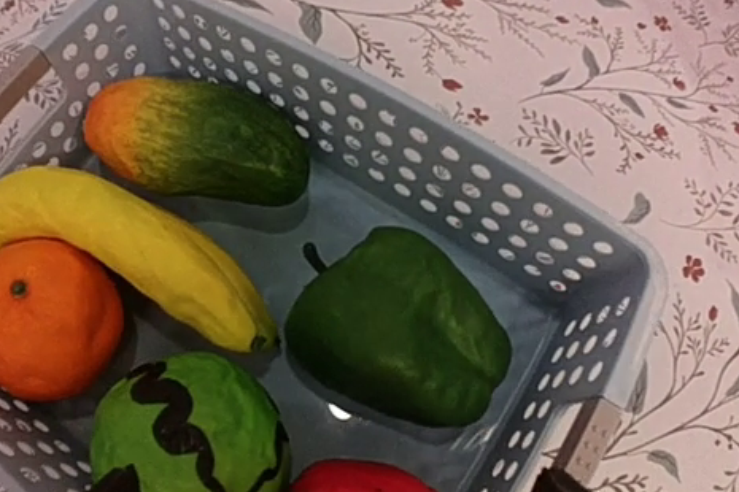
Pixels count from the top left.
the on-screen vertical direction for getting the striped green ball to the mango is up
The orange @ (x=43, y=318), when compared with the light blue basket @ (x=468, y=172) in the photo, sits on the left.
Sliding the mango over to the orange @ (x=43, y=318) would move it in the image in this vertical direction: down.
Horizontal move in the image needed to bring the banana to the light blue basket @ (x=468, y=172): right.
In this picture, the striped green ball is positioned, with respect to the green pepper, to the left.
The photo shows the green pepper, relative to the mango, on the right.
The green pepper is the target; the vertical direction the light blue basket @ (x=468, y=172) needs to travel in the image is down.
